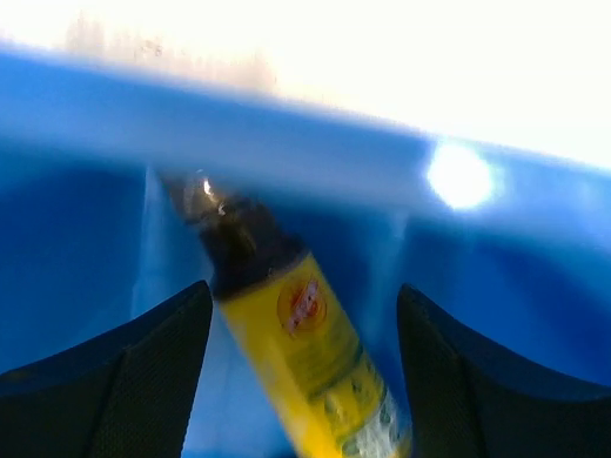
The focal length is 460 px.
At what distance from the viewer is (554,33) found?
147 millimetres

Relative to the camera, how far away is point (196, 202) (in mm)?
139

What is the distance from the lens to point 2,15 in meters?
0.155

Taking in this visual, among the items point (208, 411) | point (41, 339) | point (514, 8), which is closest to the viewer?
point (41, 339)

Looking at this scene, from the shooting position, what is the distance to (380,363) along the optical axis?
0.609 feet

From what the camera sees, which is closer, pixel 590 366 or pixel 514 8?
pixel 590 366

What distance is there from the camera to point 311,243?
6.75 inches

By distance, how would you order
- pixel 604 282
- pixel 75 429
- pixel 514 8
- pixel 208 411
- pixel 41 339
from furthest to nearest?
pixel 208 411, pixel 514 8, pixel 41 339, pixel 604 282, pixel 75 429

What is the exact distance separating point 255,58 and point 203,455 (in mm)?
172

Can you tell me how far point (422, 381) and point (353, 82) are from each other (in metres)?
0.098

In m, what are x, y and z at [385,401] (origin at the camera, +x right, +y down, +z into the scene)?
(0.028, 0.060, 0.159)

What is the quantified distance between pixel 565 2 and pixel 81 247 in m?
0.167

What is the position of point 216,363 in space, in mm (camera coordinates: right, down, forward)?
(-37, 56, 192)

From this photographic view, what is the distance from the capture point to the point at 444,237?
0.166m

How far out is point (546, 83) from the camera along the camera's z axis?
0.498 feet

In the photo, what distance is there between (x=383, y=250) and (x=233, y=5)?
0.321ft

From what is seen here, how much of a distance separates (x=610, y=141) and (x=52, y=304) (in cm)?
18.5

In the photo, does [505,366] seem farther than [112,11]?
No

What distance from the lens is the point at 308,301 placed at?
0.141 metres

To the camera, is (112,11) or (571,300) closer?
(571,300)

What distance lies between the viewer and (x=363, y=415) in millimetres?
149

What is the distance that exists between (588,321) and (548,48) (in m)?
0.097

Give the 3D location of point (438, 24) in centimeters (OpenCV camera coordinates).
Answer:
(4.3, -6.6, 14.8)
